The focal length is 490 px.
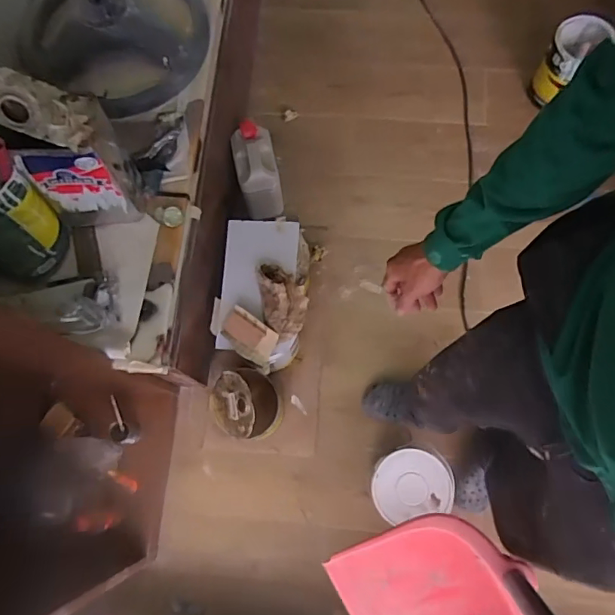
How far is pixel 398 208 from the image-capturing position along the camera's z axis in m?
1.517

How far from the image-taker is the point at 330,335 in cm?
140.1

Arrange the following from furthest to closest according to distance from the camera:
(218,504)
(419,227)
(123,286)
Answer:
(419,227)
(218,504)
(123,286)

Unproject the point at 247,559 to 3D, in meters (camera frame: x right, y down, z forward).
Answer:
(-0.154, 0.646, 1.226)

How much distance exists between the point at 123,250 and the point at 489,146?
3.791 ft

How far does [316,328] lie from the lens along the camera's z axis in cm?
139.2

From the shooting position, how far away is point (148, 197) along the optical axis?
1.011m

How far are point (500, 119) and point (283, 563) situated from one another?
1464 millimetres

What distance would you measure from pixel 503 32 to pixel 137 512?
2.015 m

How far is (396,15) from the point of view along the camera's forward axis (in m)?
1.709

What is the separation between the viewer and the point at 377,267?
1.464m

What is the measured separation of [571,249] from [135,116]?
0.934m

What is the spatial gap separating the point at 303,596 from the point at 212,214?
96.9 cm

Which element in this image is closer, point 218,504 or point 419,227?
point 218,504

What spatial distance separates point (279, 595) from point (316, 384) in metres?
0.538

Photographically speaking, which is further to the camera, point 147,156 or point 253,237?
point 253,237

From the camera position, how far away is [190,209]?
41.15 inches

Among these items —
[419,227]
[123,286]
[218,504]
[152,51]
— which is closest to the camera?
[123,286]

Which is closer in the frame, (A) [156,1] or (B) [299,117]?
(A) [156,1]

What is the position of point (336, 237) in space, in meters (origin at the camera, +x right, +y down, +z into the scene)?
(0.086, -0.209, 1.478)

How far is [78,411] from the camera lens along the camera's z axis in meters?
1.247

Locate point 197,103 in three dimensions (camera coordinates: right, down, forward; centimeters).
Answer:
(-24.2, -44.4, 109.1)

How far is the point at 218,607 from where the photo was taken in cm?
118.0
